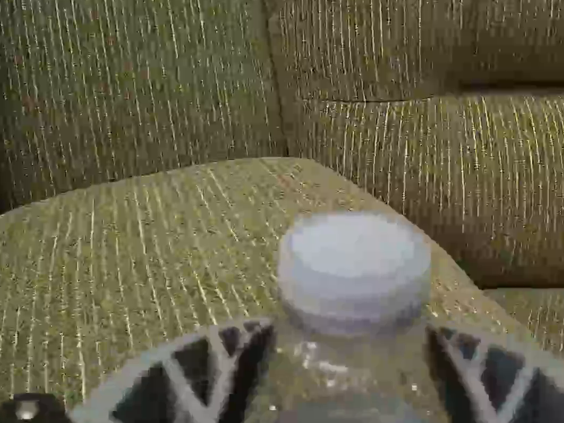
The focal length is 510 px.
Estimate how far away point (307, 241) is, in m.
0.096
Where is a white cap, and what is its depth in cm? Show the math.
Position in the image: (350, 267)
Edge pixels: (278, 273), (429, 273)
Size in the image = 429 - 278 = 151 px
Physical size ~ 2.7 cm
Distance from the camera = focal length * physical size / size in the image = 510 * 2.7 / 151 = 9.1 cm
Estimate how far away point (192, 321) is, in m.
0.242
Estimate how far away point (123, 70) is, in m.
0.500
